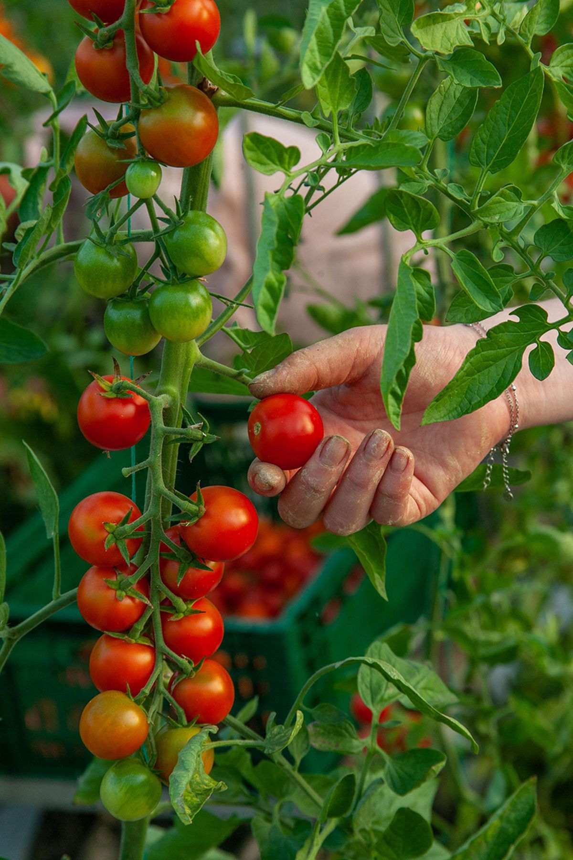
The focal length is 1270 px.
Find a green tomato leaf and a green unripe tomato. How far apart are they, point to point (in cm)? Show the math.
Green tomato leaf: at (399, 342), depth ~ 50.5 cm
Green unripe tomato: at (196, 244), depth ~ 56.5 cm
Difference across the image ~ 9.8 cm
Depth difference = 56.5 - 50.5 = 6.0 cm
Distance = sqrt(difference across the image**2 + depth difference**2) = sqrt(9.8**2 + 6.0**2) = 11.5 cm
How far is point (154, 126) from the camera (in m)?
0.563
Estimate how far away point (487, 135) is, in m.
0.583
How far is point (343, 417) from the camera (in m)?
0.800
